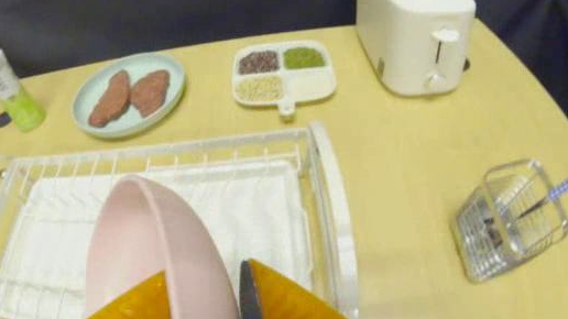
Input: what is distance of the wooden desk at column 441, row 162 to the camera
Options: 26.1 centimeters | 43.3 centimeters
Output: 43.3 centimeters
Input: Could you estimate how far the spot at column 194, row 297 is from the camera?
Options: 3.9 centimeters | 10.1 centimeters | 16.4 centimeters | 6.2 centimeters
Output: 10.1 centimeters
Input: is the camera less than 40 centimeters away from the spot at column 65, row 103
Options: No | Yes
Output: No
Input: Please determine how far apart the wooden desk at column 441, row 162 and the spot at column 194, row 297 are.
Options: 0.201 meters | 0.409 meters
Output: 0.409 meters
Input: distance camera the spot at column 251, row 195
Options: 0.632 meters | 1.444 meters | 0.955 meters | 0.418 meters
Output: 0.418 meters
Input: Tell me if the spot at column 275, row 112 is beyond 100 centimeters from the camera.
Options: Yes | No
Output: No
